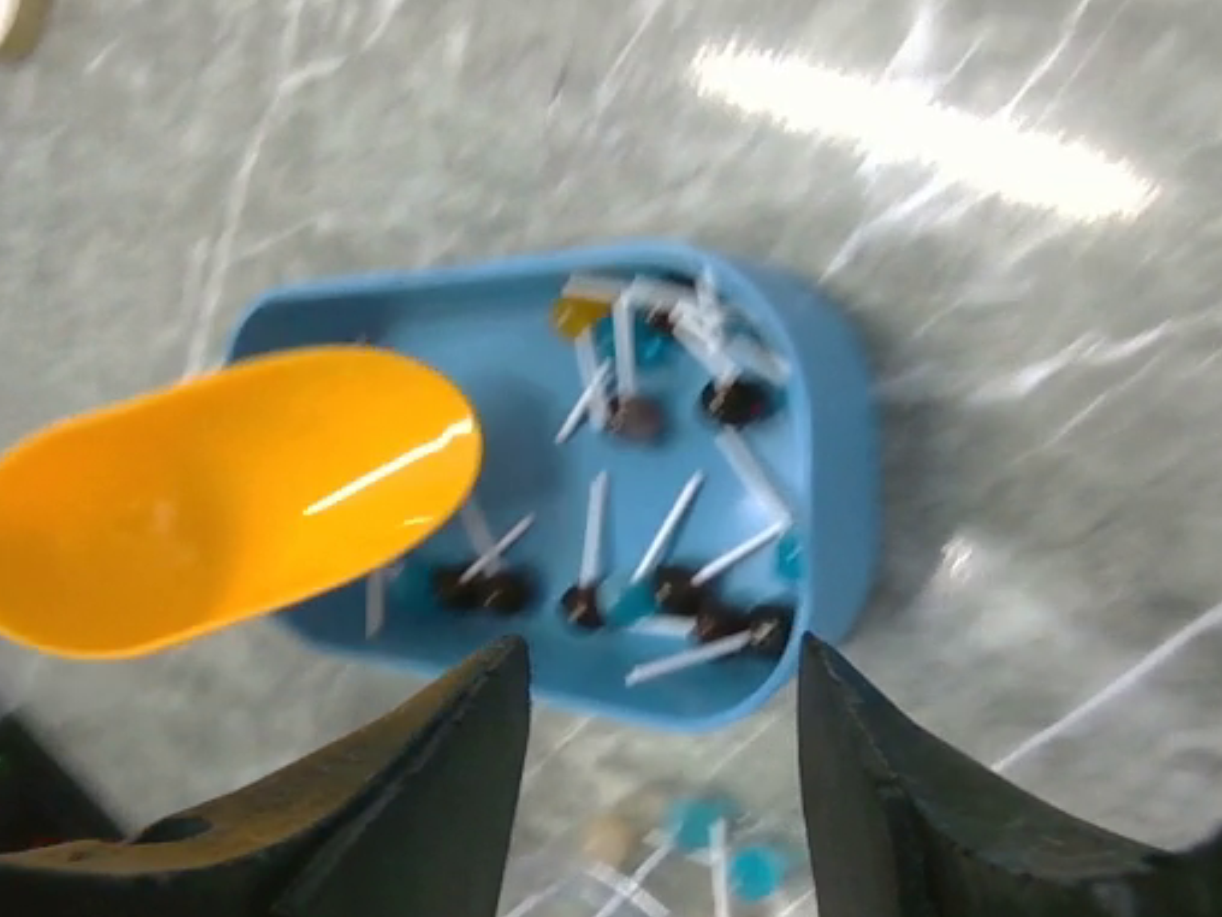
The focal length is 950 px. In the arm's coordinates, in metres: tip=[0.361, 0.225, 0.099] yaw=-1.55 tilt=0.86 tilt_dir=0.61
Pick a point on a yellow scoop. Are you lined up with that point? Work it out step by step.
Yellow scoop: at (174, 513)
Where the gripper would land if lowered straight down: (866, 565)
Offset right in the picture ≈ -0.151 m
Offset up in the picture ≈ 0.010 m
Picture right, in the arm's axes = (cos(yaw), sin(yaw)) = (cos(-1.55), sin(-1.55)) = (0.021, -1.000)
Picture up, in the arm's axes = (-sin(yaw), cos(yaw)) = (1.000, 0.021)
Move = offset right · picture right + offset up · picture up = -0.151 · (0.021, -1.000) + 0.010 · (1.000, 0.021) = (0.007, 0.151) m
Goal = tip + move = (0.361, 0.225) + (0.007, 0.151) = (0.368, 0.376) m
Distance to move = √(0.007² + 0.151²) = 0.151 m
Lined up (within 0.02 m)? 0.151 ≥ 0.02, so no
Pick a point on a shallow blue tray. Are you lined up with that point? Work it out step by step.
Shallow blue tray: at (472, 321)
Where the gripper would land if lowered straight down: (866, 565)
Offset right in the picture ≈ -0.116 m
Offset up in the picture ≈ 0.057 m
Picture right, in the arm's axes = (cos(yaw), sin(yaw)) = (cos(-1.55), sin(-1.55)) = (0.021, -1.000)
Picture up, in the arm's axes = (-sin(yaw), cos(yaw)) = (1.000, 0.021)
Move = offset right · picture right + offset up · picture up = -0.116 · (0.021, -1.000) + 0.057 · (1.000, 0.021) = (0.055, 0.117) m
Goal = tip + move = (0.361, 0.225) + (0.055, 0.117) = (0.416, 0.342) m
Distance to move = √(0.055² + 0.117²) = 0.129 m
Lined up (within 0.02 m)? 0.129 ≥ 0.02, so no
